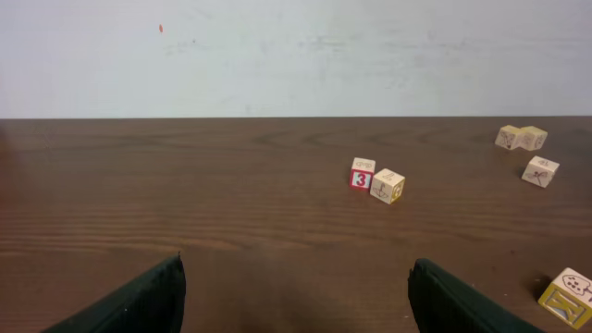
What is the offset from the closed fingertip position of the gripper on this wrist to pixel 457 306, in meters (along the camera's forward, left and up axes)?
(-0.027, -0.037, 0.002)

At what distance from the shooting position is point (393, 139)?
1.785 feet

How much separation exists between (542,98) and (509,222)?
0.417 m

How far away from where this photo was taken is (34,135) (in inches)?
21.43

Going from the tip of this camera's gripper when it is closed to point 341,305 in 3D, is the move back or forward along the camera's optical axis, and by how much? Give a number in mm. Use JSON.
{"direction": "forward", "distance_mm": 169}

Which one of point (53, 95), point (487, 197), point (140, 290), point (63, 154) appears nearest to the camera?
point (140, 290)

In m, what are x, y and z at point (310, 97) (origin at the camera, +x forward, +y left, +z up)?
(0.596, -0.024, 0.138)

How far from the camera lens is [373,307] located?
0.263 metres

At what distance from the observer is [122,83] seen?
57.4 centimetres

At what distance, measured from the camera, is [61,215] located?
360 mm

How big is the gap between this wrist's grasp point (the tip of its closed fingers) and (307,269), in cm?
21.3

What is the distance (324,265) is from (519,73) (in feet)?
1.877

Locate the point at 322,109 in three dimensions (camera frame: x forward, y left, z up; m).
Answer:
(0.610, -0.049, 0.117)

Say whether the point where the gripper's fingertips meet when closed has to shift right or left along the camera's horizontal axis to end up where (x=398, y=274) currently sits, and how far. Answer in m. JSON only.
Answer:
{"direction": "right", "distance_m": 0.099}

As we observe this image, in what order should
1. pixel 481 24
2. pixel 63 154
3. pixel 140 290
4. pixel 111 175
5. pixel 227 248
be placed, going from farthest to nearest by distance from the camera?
pixel 481 24
pixel 63 154
pixel 111 175
pixel 227 248
pixel 140 290

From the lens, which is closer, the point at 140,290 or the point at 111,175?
the point at 140,290

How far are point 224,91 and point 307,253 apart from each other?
15.44 inches

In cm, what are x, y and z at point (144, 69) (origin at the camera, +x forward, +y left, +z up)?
(56.1, 28.8, 18.3)

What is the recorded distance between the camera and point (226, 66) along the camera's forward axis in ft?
1.837

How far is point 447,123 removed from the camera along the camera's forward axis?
601 millimetres

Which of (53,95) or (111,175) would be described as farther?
(53,95)

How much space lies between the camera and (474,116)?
632mm

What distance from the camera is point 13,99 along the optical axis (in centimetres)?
58.5

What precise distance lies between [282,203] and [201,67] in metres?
0.335

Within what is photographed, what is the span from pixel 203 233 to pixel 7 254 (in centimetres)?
19.8

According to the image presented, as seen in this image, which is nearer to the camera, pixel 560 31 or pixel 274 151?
pixel 274 151
